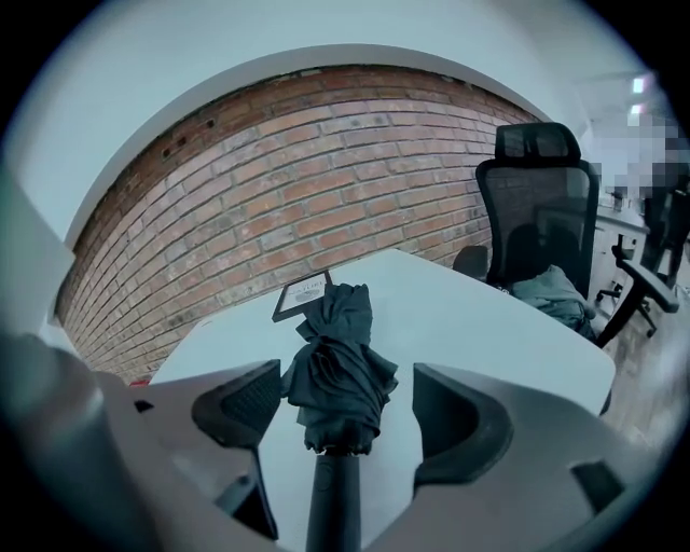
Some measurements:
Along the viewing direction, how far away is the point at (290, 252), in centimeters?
50.0 cm
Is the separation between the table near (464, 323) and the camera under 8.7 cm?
no
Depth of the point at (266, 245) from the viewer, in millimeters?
478 mm
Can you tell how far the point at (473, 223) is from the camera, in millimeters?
593 mm
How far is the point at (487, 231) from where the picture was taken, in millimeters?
623 mm
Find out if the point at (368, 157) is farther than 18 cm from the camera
yes
